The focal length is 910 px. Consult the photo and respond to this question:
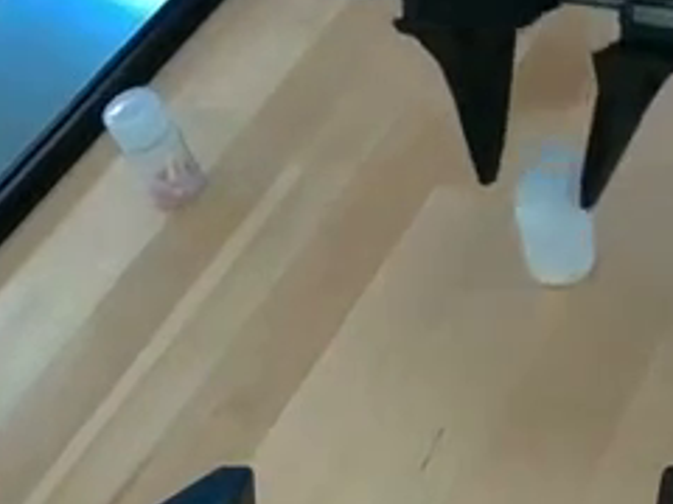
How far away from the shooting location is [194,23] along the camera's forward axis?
2.192 feet

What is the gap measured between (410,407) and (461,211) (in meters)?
0.120

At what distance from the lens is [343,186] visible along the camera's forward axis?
51.0 centimetres

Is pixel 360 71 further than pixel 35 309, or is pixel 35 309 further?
pixel 360 71

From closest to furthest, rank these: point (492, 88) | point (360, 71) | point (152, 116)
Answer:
1. point (492, 88)
2. point (152, 116)
3. point (360, 71)

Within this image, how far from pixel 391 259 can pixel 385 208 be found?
0.120 feet

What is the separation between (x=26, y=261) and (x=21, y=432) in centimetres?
12.7

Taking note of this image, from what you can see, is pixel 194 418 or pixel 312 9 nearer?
pixel 194 418

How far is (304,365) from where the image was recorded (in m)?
0.432

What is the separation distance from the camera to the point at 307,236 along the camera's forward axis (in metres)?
0.492

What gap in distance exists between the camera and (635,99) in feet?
1.120

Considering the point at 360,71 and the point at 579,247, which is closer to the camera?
the point at 579,247

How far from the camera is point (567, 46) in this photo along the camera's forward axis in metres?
0.535

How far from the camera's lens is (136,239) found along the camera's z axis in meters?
0.532

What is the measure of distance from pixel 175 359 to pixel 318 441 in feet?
0.324

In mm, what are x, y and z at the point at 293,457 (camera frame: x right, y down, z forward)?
(-19, 92, 398)

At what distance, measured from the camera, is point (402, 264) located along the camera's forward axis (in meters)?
0.457

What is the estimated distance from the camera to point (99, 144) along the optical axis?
608 millimetres

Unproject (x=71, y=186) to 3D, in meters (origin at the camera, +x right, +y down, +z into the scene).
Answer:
(-0.166, -0.040, 0.585)

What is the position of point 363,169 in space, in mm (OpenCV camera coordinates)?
(15, -45, 514)

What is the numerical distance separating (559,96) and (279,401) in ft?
0.760

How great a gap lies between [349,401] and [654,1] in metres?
0.206

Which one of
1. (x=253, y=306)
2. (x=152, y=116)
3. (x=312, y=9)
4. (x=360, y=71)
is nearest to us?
(x=253, y=306)
